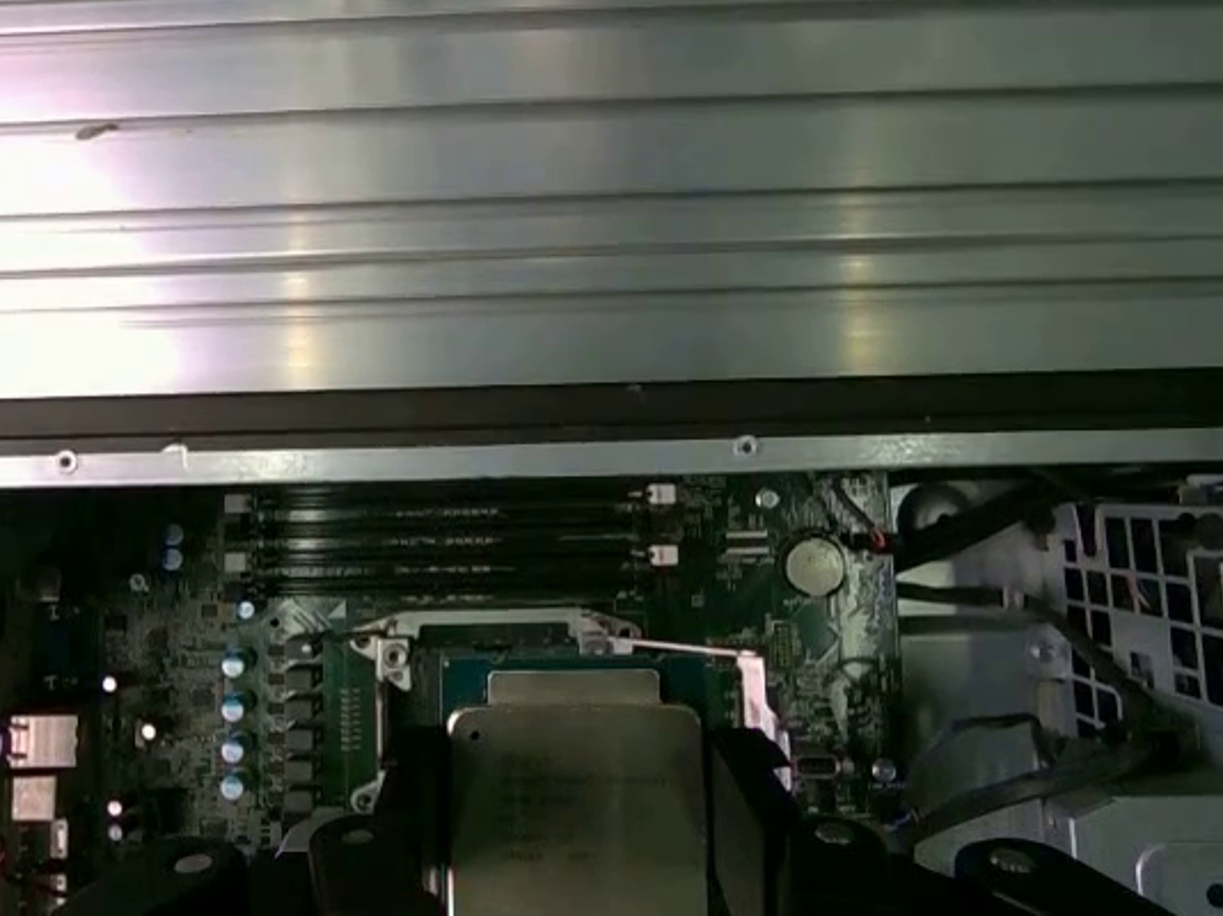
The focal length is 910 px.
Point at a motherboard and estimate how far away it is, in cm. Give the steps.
Position in the image: (287, 628)
Endpoints: (101, 677), (897, 637)
Size in the image = sqrt((897 - 101)^2 + (677 - 637)^2) = 797 px
Actual size ≈ 28.2 cm
Depth = focal length * actual size / size in the image = 910 * 28.2 / 797 = 32.2 cm
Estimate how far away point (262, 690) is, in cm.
32.3
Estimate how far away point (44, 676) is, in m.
0.318
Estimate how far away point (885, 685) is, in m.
0.317
